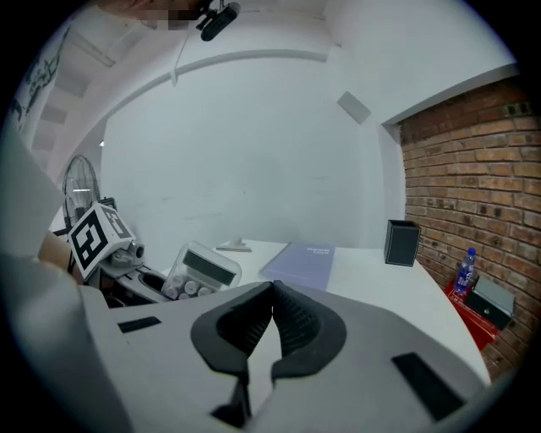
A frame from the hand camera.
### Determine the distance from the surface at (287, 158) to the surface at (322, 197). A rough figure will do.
36 cm

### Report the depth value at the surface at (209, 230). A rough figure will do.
86 cm

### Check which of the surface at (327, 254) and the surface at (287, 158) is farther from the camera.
the surface at (287, 158)

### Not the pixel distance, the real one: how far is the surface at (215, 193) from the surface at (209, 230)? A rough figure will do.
27 cm

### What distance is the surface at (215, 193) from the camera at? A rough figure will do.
83 cm

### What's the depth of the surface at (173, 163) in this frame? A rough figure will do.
79 cm

